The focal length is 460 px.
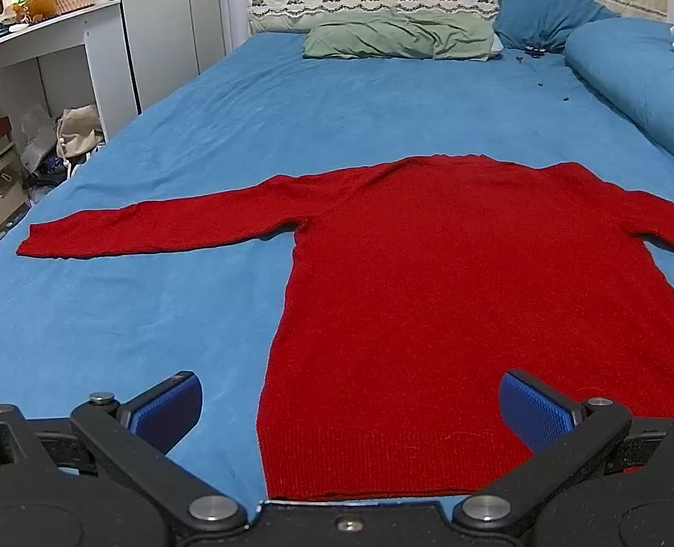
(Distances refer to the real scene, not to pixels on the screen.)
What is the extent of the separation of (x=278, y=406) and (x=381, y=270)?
209 millimetres

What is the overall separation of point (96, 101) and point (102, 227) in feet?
2.085

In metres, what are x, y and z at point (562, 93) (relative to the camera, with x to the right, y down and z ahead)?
(0.628, -0.505, 1.122)

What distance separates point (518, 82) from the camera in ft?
3.901

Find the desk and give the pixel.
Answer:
(8, 45)

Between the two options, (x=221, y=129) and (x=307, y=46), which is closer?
(x=221, y=129)

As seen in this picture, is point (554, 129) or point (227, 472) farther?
point (554, 129)

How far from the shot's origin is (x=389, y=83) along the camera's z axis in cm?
117.0

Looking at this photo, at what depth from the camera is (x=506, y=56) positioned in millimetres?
1409

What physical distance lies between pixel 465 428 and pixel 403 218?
328mm

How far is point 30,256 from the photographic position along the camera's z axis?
2.161 feet

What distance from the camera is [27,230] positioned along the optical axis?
72.1 cm

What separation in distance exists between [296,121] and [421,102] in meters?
0.305

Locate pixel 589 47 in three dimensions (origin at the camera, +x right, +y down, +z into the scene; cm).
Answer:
(74.8, -67.5, 111.5)

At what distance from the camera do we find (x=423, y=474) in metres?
0.352

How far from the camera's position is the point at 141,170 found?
0.821m

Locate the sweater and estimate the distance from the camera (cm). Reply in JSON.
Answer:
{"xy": [455, 287], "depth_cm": 51.9}

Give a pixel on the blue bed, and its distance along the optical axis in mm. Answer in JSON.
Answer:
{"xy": [108, 311], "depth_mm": 546}

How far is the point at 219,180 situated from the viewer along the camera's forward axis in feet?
2.492

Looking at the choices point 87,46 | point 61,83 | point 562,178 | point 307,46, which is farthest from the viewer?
point 307,46
